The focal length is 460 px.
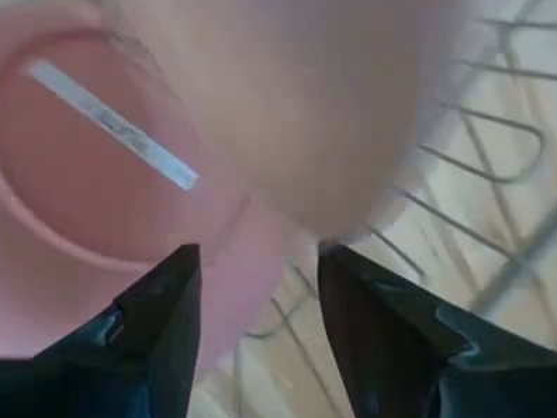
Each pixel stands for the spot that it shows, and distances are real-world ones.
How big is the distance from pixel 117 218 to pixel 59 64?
0.225 feet

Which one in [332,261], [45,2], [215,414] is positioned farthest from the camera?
[215,414]

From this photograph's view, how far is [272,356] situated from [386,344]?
297 millimetres

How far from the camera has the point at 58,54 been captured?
17.6 cm

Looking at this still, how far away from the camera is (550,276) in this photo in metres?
0.382

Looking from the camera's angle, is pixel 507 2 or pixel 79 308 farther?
pixel 507 2

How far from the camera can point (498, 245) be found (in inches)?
14.39

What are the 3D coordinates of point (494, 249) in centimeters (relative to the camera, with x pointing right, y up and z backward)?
(15.8, -3.0, -36.6)

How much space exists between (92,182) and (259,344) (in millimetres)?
220

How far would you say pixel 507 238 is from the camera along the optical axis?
365 millimetres

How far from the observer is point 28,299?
0.158 metres

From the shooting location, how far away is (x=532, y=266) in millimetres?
377

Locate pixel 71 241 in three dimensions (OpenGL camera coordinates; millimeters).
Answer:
(-81, -13, -169)

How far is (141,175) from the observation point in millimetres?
185

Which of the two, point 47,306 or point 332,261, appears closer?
point 332,261

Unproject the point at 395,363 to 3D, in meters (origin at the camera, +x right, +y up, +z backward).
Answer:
(0.018, -0.024, -0.075)

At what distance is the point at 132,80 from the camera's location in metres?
0.190

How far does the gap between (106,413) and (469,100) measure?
33.1 centimetres

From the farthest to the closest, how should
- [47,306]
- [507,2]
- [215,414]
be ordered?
1. [215,414]
2. [507,2]
3. [47,306]

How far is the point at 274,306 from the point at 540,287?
0.679 ft

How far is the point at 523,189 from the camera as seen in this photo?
1.162 feet

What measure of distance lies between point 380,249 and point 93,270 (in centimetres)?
22.9

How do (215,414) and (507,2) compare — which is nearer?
(507,2)
